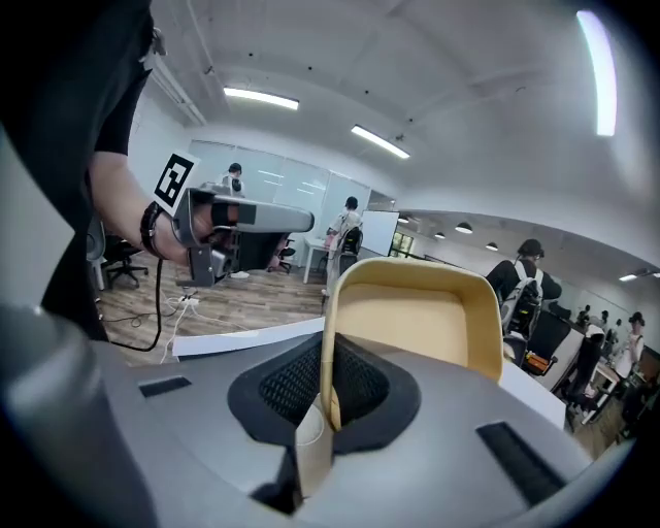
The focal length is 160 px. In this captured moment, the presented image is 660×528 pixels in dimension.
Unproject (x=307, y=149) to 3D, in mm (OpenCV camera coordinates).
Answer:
(-576, -2705, 3246)

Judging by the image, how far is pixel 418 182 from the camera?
3603 mm

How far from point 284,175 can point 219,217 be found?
3.840 metres

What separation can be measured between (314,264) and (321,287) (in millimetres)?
992

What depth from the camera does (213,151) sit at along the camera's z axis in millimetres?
2614

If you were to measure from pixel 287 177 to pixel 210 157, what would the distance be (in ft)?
6.225

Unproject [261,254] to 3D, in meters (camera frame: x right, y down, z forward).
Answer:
(-0.092, -0.010, 0.193)

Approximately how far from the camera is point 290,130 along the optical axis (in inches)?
116.90

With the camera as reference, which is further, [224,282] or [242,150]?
[242,150]

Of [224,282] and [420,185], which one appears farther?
[420,185]

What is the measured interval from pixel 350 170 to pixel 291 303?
136.53 inches

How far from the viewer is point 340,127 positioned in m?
3.068

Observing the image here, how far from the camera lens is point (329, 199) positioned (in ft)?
12.284

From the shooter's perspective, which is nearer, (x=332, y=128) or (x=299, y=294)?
(x=299, y=294)

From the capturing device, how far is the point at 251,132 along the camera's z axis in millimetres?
2735

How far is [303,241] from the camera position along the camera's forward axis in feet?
12.335

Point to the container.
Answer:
[413, 320]

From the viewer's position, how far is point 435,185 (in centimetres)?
312.1
